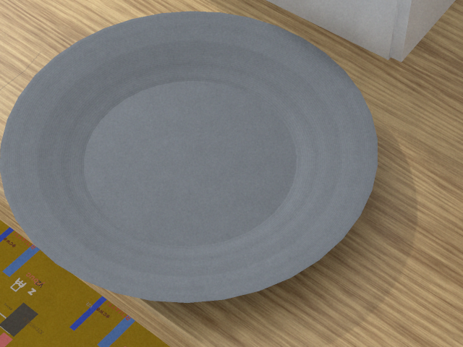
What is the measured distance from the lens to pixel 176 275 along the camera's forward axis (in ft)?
2.188

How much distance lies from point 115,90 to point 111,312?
2.340 feet

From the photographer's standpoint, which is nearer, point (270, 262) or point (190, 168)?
point (270, 262)

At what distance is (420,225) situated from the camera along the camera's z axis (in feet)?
2.315

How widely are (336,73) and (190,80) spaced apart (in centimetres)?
10.1

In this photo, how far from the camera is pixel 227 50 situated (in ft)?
2.574

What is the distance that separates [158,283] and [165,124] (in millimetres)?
136

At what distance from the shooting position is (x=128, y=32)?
2.581ft

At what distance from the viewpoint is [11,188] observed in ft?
2.293

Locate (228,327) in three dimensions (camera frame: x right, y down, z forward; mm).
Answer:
(-2, 91, 660)

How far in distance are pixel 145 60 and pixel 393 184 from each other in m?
0.195

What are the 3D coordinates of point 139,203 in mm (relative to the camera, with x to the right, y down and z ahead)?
(-58, 19, 712)

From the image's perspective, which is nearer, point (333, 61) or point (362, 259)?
point (362, 259)

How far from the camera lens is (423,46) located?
0.804 meters

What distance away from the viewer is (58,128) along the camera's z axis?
2.436 ft

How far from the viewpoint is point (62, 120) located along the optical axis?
2.451 feet

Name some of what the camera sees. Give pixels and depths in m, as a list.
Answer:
- plate (189, 157): 0.736 m

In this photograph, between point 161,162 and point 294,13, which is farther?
point 294,13
